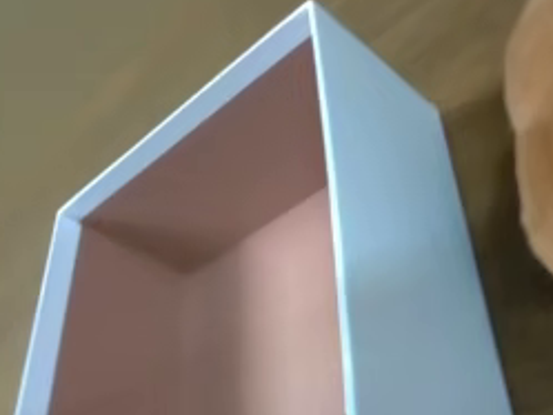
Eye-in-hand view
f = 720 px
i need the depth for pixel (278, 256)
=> 0.382 m
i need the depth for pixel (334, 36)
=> 0.293 m
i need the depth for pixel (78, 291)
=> 0.364 m
